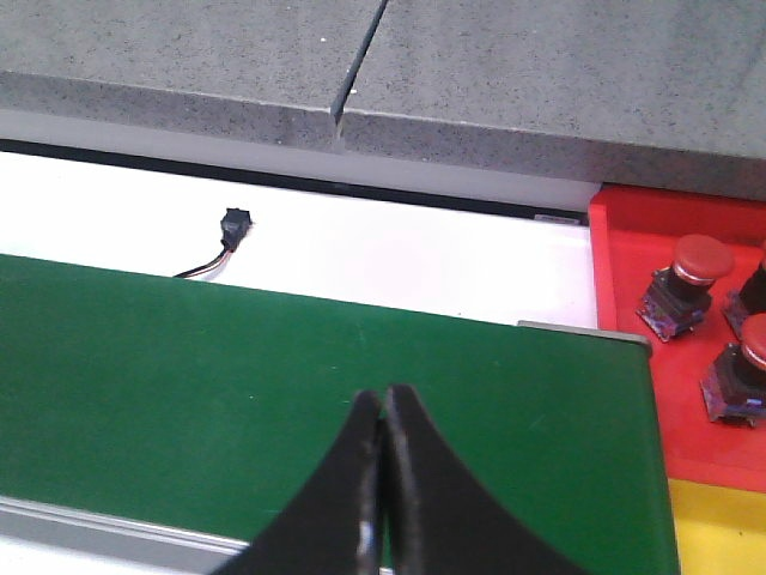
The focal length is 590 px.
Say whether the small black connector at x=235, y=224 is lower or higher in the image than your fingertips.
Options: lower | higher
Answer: higher
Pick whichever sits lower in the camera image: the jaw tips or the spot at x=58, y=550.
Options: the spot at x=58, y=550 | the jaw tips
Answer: the spot at x=58, y=550
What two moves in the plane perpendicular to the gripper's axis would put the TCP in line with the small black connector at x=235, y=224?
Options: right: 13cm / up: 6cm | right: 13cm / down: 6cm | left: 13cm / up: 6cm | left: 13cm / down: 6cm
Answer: left: 13cm / down: 6cm
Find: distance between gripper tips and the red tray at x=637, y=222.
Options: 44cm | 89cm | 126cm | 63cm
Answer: 44cm
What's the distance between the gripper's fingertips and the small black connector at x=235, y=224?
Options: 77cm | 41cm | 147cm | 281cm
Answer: 41cm
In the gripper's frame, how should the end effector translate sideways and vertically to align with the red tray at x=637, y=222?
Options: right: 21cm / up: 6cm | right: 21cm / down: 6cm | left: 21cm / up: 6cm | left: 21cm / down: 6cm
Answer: right: 21cm / down: 6cm
